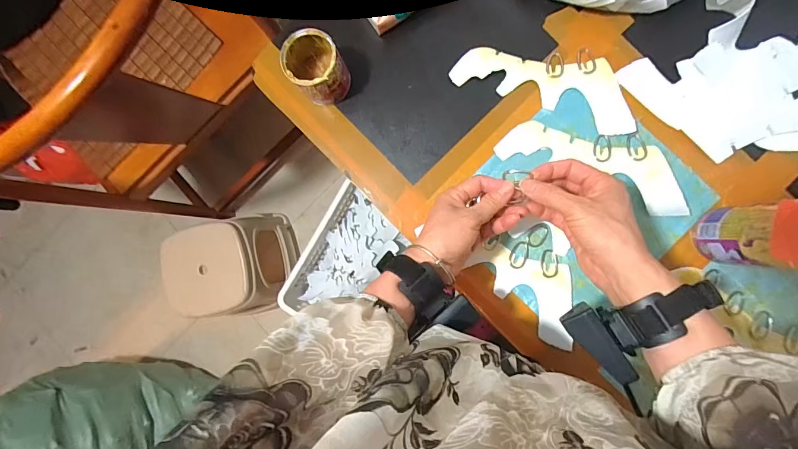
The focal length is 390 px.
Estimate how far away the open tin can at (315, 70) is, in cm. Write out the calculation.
Endpoints: (296, 30), (334, 104)
Actual span ~ 10.0 cm
Span in pixels = sqrt((334 - 296)**2 + (104 - 30)**2) = 83 px
Depth = focal length * actual span / span in pixels = 390 * 10.0 / 83 = 47.0 cm
